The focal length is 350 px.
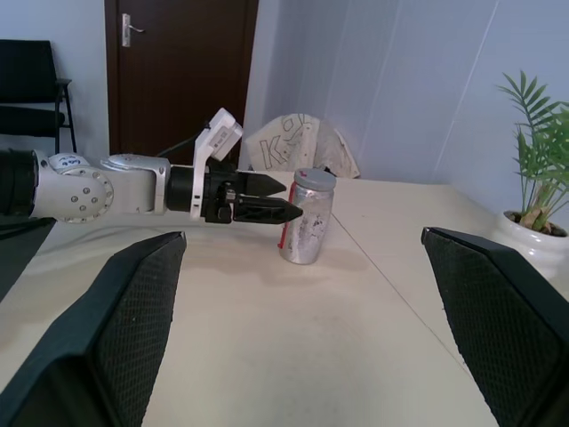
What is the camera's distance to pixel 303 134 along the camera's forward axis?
140.8cm

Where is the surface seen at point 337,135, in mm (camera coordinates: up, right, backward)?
(297, 223, -1357)

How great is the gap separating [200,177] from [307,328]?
17.8 cm

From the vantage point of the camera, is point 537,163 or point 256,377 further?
point 537,163

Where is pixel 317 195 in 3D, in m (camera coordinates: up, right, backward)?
(0.019, 0.042, -0.389)

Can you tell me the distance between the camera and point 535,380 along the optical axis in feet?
0.20

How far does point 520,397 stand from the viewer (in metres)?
0.06

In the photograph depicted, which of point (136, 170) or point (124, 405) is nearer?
point (124, 405)

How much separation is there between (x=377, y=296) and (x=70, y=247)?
345mm

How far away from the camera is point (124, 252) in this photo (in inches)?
3.12

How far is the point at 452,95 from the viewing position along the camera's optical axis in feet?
2.80

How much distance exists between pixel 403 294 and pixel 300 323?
0.487 ft

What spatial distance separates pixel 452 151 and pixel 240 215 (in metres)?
0.68

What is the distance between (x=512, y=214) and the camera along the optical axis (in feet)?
1.69

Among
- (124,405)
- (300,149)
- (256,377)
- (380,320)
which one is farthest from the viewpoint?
(300,149)

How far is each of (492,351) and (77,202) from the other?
0.32m

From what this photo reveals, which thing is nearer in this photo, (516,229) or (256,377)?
(256,377)

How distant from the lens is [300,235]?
0.41 metres

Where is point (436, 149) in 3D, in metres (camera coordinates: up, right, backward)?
(0.160, 0.400, -0.897)

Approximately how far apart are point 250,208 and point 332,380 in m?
0.18

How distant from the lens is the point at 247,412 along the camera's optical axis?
0.817 ft

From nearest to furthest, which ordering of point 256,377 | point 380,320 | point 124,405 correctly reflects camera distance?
point 124,405
point 256,377
point 380,320

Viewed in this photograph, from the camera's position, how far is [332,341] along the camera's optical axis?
0.33 m
